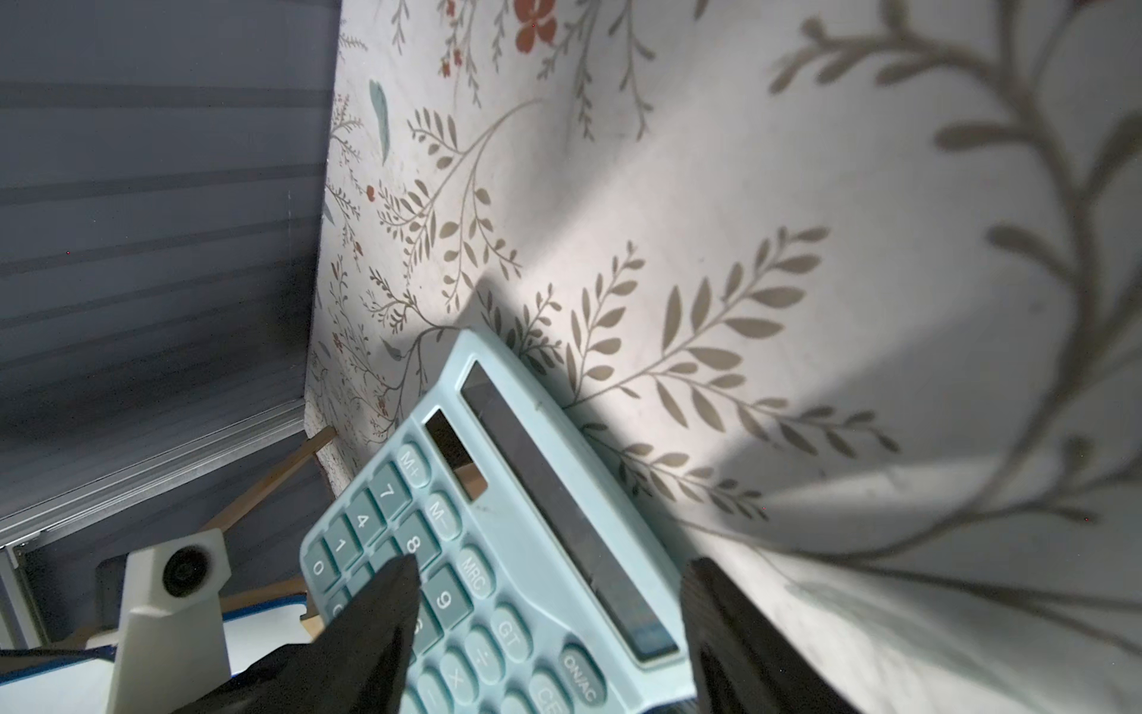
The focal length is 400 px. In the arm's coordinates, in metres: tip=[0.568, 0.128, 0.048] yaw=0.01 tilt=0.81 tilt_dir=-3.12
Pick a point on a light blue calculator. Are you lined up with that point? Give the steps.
Light blue calculator: pixel (549, 620)
Where the gripper would land if it went straight down: (622, 516)
Offset right in the image ≈ -0.013 m
Offset up in the image ≈ -0.045 m
Image right, in the arm's axes = (cos(yaw), sin(yaw)) = (cos(0.01), sin(0.01)) = (1.000, 0.010)
Image up, in the arm's axes = (-sin(yaw), cos(yaw)) = (-0.010, 1.000)
Move = offset right * image right + offset up * image up = -0.013 * (1.000, 0.010) + (-0.045) * (-0.010, 1.000) = (-0.013, -0.045) m
Target = tip + move = (0.568, 0.128) + (-0.013, -0.045) = (0.555, 0.083) m
Length of the move = sqrt((-0.013)^2 + (-0.045)^2) = 0.047 m
Lined up (within 0.02 m)? 0.047 >= 0.02, so no
